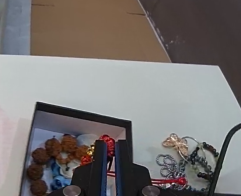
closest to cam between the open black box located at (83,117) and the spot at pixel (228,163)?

the open black box located at (83,117)

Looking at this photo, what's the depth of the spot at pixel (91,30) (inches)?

42.4in

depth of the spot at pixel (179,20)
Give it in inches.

42.6in

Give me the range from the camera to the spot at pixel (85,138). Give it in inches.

10.3in

